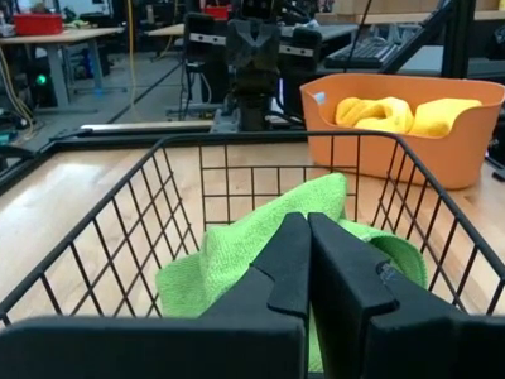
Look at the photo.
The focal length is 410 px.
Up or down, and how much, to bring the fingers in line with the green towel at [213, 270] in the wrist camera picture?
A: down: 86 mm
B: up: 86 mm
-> A: down: 86 mm
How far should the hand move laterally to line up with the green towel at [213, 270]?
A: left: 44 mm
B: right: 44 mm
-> A: left: 44 mm
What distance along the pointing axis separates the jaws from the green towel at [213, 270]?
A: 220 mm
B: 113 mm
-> B: 113 mm
